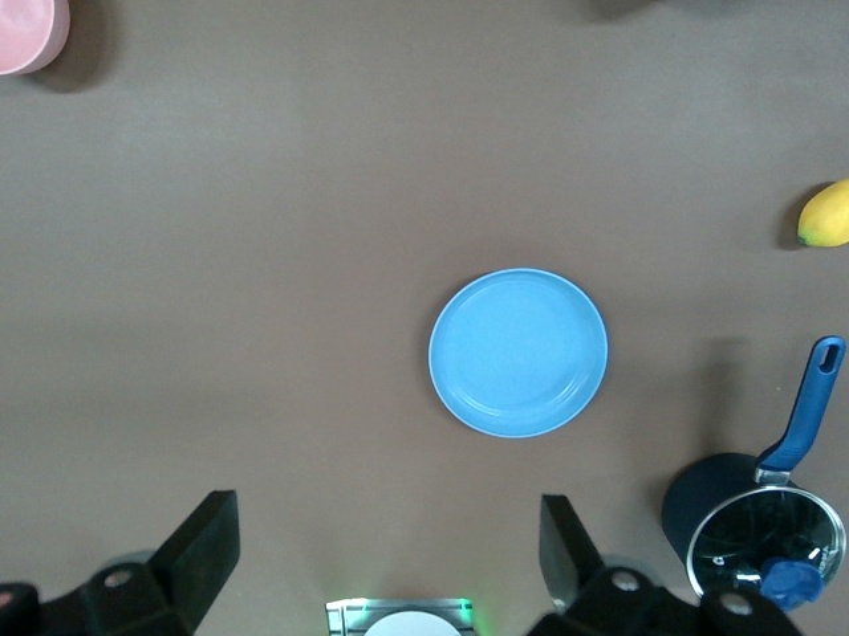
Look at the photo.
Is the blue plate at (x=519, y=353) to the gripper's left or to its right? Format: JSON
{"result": "right"}
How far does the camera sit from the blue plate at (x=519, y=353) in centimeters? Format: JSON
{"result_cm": 58.7}
